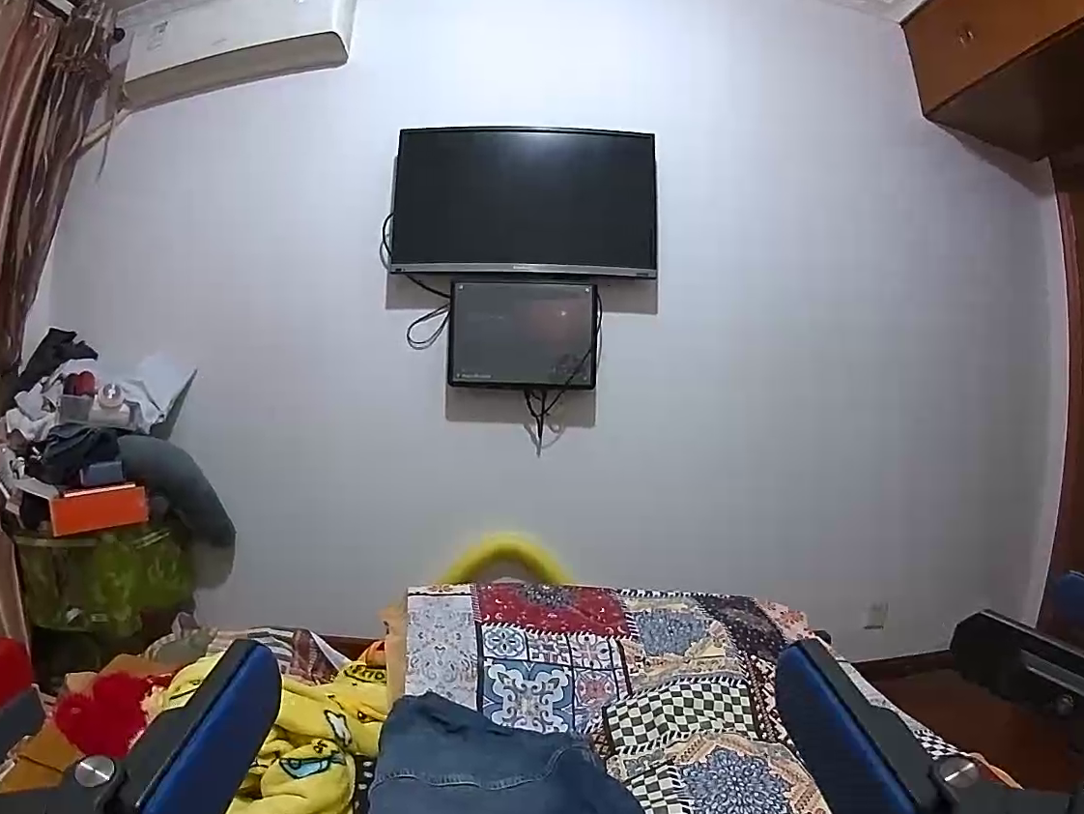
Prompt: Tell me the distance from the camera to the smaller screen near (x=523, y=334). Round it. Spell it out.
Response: one hundred fifty-one centimetres

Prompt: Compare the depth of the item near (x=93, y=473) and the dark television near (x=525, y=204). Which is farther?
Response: the dark television

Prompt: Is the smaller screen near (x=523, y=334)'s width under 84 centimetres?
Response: yes

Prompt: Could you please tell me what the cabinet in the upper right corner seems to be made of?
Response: Brown wood

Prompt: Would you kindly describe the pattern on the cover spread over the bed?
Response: It has a patchwork of ornate floral medallions, black-and-white checks and a red section.

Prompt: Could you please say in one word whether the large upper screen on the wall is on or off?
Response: Off

